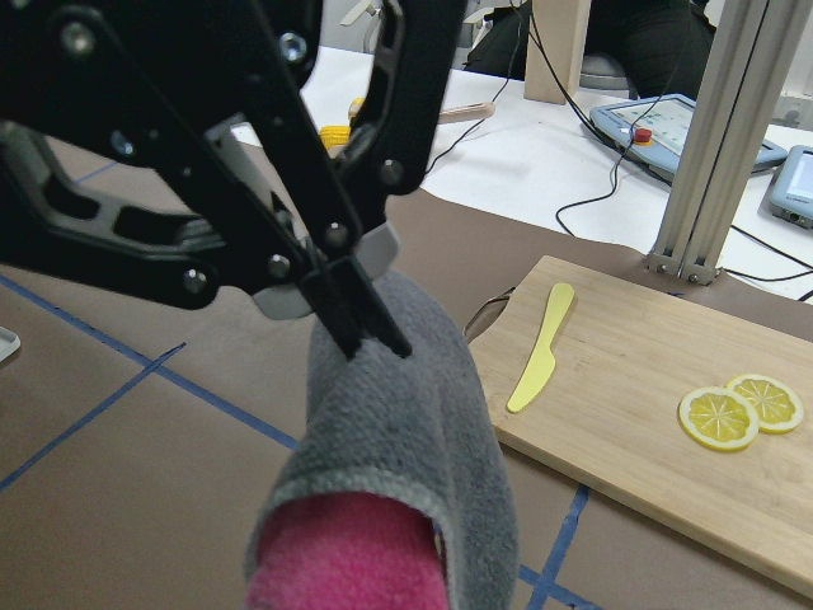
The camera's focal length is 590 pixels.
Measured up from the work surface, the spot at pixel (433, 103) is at 34.9 cm.
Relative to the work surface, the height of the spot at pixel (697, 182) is 11.5 cm.
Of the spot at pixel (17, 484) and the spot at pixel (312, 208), the spot at pixel (312, 208) is higher.
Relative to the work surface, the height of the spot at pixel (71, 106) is 36.2 cm.
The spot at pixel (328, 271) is 31.1 cm above the work surface.
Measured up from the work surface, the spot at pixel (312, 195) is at 33.4 cm.
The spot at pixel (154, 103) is 36.1 cm above the work surface.
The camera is 40.5 cm above the work surface.
